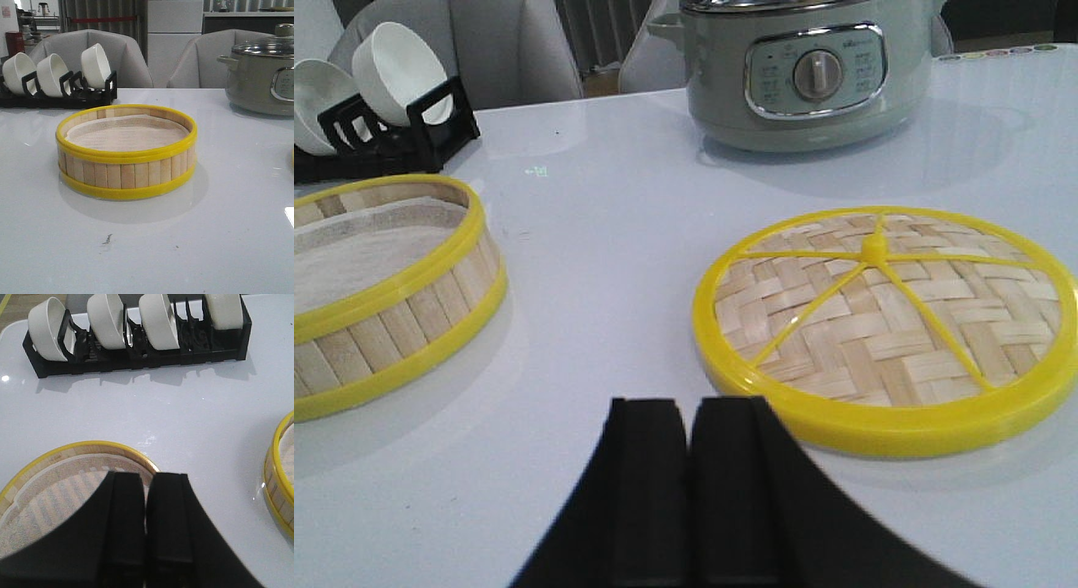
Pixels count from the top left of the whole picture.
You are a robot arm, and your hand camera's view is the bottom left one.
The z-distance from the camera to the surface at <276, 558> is 35.1 centimetres.
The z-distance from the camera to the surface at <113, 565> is 7.3 centimetres.
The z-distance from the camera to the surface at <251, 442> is 44.8 centimetres.
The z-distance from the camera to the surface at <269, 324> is 61.2 centimetres.
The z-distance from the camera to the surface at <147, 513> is 10.0 centimetres.
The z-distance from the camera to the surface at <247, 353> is 56.7 centimetres.
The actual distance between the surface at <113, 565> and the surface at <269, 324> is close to 65.5 centimetres.
